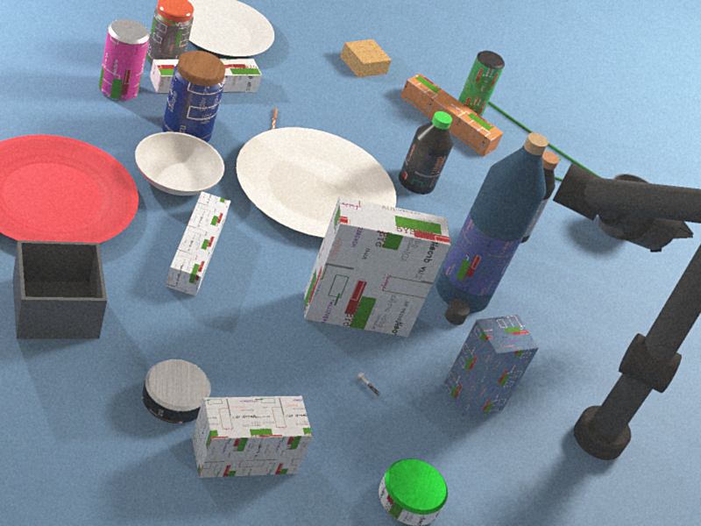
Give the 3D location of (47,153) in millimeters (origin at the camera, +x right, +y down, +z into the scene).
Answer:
(-461, -166, 1799)

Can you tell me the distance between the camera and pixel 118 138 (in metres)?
1.886

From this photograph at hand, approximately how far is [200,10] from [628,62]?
3.071 ft

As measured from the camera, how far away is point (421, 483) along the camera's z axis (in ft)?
4.966

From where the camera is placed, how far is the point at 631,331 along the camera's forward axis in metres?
1.898

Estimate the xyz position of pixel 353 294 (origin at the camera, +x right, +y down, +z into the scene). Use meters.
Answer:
(0.004, 0.044, 1.680)

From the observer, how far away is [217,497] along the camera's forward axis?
1.455 meters

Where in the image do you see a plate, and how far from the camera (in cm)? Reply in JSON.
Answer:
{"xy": [62, 190], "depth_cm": 175.8}

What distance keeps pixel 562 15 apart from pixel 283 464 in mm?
1471

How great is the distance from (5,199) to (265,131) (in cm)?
45.8

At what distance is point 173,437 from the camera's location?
1.501 m

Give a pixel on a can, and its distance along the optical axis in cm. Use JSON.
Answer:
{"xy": [175, 391], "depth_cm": 150.9}

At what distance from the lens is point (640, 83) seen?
8.126 feet

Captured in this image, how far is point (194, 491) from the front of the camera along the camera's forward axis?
145.2cm

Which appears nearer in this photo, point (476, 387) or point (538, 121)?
point (476, 387)

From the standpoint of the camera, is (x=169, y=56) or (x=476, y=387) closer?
(x=476, y=387)

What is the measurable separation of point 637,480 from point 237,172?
0.767 meters

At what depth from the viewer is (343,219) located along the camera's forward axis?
1.594 m
